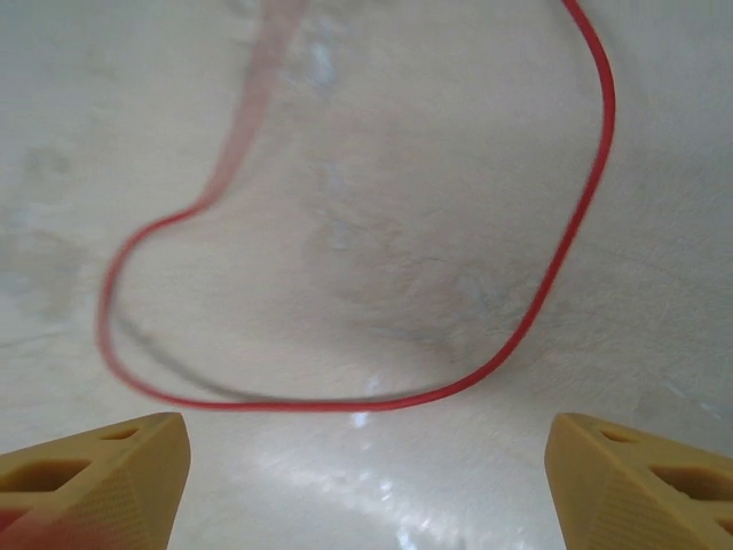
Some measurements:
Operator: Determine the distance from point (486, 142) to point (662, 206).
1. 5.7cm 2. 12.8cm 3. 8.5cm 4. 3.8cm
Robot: 1
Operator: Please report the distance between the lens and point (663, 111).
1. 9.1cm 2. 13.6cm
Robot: 2
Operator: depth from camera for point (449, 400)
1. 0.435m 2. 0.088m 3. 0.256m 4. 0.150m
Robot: 4
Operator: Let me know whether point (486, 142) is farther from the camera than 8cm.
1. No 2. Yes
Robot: 2
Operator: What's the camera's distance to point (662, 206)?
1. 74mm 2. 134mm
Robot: 2
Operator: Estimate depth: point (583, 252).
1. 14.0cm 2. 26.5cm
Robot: 1
